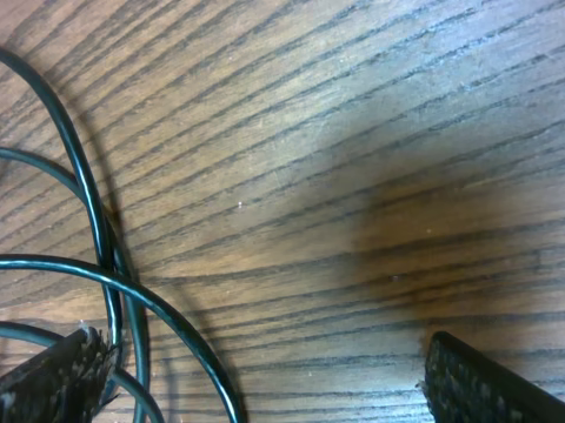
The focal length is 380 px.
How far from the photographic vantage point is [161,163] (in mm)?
125

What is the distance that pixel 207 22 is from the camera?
0.113 metres

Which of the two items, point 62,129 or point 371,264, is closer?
point 371,264

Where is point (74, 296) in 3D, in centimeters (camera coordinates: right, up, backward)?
(-8.1, -3.3, -14.5)

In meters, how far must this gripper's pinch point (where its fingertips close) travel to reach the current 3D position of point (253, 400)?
0.041

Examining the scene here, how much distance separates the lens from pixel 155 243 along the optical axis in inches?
5.10

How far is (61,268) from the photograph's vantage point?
0.417 feet

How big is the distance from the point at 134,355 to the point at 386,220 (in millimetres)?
103

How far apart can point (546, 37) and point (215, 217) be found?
0.319 ft

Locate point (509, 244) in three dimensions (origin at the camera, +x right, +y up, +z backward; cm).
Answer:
(5.6, -0.8, -9.5)

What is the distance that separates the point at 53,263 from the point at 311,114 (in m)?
0.099

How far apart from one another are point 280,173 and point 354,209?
0.024 metres

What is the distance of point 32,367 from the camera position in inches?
2.72

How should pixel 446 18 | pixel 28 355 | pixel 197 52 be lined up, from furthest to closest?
pixel 28 355
pixel 197 52
pixel 446 18

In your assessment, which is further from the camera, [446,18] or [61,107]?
[61,107]

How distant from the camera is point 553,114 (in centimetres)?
8.9

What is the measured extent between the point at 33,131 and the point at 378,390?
0.151 metres

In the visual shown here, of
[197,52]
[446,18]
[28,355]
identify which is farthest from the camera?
[28,355]

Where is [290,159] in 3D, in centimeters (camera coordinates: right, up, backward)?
(0.2, 1.5, -11.0)

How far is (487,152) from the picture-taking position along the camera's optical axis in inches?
3.71

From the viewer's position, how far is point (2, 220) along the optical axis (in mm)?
153

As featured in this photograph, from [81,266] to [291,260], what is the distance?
0.072 metres

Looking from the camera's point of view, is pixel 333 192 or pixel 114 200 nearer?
pixel 333 192

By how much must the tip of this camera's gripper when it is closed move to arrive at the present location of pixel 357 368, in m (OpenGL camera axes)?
(0.025, -0.012, -0.017)

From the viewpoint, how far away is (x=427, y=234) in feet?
0.332

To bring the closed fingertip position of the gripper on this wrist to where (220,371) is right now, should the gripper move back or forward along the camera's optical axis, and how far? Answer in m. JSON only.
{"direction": "forward", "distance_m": 0.030}

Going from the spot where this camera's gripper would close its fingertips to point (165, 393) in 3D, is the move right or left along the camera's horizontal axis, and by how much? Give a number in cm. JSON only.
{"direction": "left", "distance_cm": 4.0}
